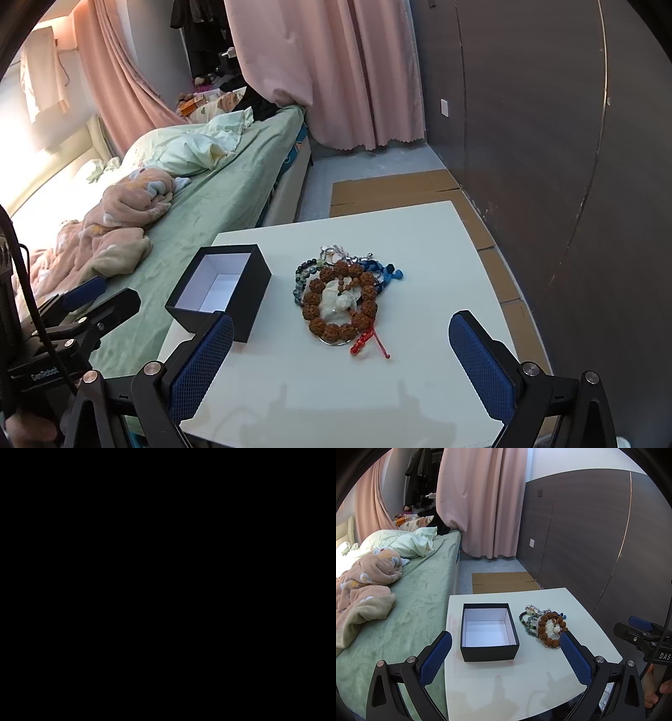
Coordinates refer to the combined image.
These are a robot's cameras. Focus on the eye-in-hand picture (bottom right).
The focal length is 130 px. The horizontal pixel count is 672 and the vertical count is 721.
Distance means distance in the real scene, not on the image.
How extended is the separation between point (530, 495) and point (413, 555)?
1.409 metres

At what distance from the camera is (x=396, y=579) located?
385 mm

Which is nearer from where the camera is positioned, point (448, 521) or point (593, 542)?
point (593, 542)

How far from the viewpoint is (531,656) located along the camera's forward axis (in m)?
0.248

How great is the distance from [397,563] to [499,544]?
4.482 ft

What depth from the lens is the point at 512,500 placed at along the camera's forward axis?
4.166 ft

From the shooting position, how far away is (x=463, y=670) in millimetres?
206

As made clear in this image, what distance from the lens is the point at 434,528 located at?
2.945 feet

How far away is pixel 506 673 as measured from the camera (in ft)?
0.697

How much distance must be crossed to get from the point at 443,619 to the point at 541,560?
112.4cm

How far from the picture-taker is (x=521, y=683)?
19.8 cm

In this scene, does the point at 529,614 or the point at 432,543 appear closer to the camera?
the point at 529,614

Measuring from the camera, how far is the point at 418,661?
0.197 feet

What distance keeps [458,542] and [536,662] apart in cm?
116.1

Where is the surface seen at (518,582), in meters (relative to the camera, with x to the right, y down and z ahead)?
(0.143, -0.124, 1.331)

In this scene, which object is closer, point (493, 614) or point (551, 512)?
point (493, 614)

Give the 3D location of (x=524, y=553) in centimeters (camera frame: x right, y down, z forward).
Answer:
(24.9, -52.2, 156.9)

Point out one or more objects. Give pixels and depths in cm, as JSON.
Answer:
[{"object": "bed", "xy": [420, 584], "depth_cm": 41.3}, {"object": "dark panelled wall", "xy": [599, 542], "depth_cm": 57.1}, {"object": "small white table", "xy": [525, 679], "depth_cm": 20.5}, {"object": "open black box", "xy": [488, 632], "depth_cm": 28.9}]
